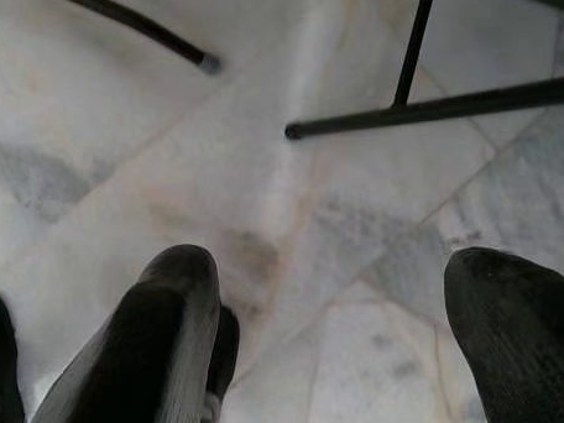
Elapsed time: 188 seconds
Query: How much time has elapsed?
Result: 188 seconds
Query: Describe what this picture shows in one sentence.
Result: A gripper's two dark fingers are open above a pale marble-like floor, with thin black metal legs or bars near the top.
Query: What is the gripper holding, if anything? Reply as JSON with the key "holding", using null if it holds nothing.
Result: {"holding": null}
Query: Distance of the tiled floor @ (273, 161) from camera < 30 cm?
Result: No.
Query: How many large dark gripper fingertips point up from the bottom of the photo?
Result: There are two large dark gripper fingertips.
